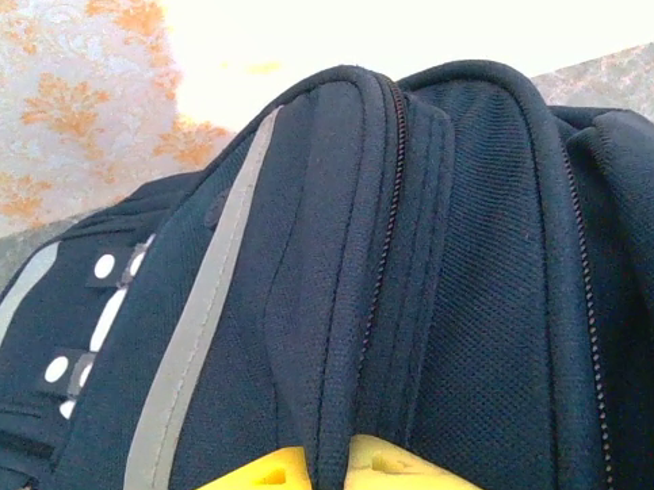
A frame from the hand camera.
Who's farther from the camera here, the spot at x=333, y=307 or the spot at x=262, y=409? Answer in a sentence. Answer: I'd go with the spot at x=262, y=409.
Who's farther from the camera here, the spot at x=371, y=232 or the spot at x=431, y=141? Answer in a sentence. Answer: I'd go with the spot at x=431, y=141.
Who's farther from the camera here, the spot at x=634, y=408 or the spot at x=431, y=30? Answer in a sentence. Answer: I'd go with the spot at x=431, y=30.
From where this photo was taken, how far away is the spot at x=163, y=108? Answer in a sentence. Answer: The spot at x=163, y=108 sits about 15.9 in away.
